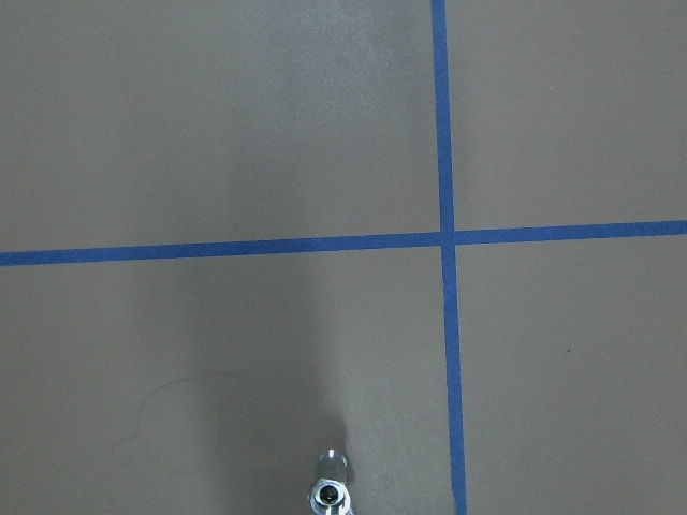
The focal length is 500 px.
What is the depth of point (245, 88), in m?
0.355
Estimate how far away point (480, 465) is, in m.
0.353
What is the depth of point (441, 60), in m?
0.353
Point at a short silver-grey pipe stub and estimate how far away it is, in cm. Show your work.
Position in the image: (330, 496)
Opposite edges: (313, 486), (347, 481)
Apparent size = sqrt((347 - 313)**2 + (486 - 481)**2) = 34 px
Physical size ~ 2.2 cm
Distance from the camera = focal length * physical size / apparent size = 500 * 2.2 / 34 = 32.4 cm
